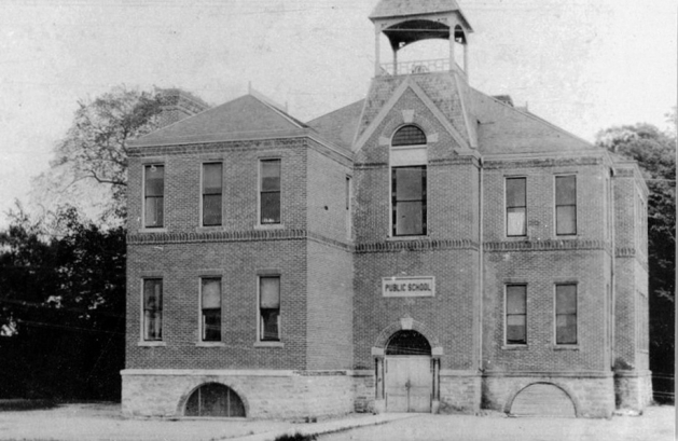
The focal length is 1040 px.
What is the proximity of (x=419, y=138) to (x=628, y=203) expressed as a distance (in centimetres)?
772

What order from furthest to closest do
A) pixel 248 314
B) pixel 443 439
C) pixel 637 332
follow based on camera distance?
pixel 637 332 → pixel 248 314 → pixel 443 439

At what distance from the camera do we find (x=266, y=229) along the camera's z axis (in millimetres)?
29453

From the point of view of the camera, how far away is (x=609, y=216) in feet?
111

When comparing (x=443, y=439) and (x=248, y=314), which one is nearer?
(x=443, y=439)

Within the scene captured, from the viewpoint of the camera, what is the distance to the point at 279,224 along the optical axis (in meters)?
29.4

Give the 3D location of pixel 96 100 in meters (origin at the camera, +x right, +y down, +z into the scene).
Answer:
(-10.37, -5.12, 44.47)

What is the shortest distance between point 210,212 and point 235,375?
4.80 m

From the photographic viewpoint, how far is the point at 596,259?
104 ft

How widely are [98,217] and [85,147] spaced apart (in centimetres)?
358

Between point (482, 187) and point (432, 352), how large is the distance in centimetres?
549

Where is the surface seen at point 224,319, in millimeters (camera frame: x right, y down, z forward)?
(-3251, 2822, 29594)

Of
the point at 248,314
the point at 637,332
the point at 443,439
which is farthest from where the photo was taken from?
the point at 637,332

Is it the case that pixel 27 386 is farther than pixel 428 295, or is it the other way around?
pixel 27 386

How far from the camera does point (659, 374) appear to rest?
4372cm

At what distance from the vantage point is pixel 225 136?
29984 millimetres

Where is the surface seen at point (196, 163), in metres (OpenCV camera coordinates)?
(-4.15, -1.66, 30.30)

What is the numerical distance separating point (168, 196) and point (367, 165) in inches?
254

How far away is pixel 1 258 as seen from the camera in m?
39.2

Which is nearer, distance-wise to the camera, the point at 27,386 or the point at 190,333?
the point at 190,333

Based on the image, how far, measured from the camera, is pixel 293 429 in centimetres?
2522

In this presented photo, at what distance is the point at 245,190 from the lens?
2977cm

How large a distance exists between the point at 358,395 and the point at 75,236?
1484cm
